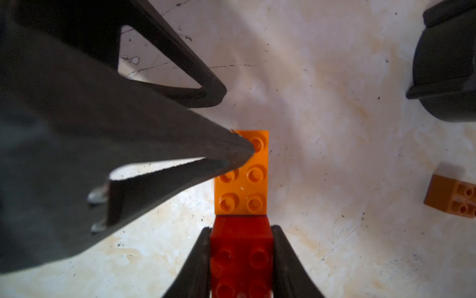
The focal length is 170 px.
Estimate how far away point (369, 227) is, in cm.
17.6
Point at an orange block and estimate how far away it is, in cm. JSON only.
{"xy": [240, 186], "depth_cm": 9.8}
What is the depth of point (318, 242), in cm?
17.3
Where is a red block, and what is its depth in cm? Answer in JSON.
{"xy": [242, 235], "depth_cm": 8.3}
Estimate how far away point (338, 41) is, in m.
0.15
